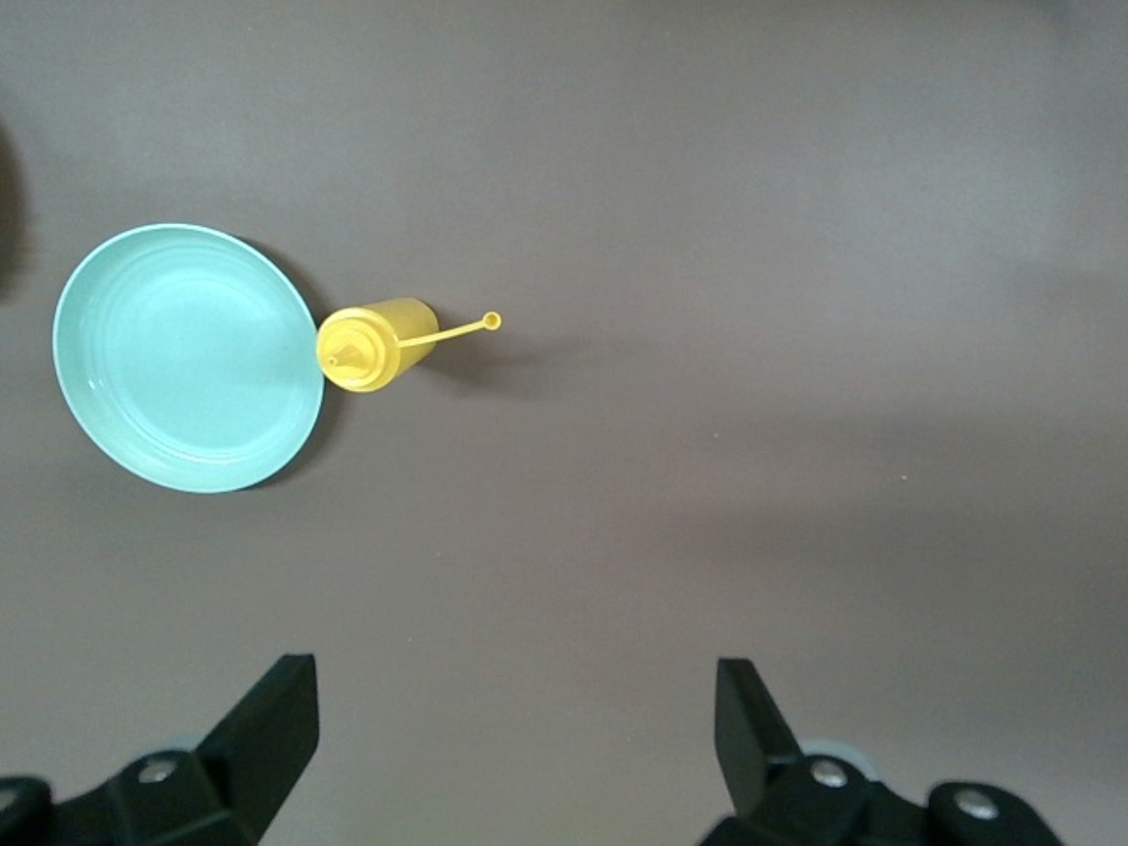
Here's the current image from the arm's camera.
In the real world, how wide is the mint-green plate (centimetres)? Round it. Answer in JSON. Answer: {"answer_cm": 20}
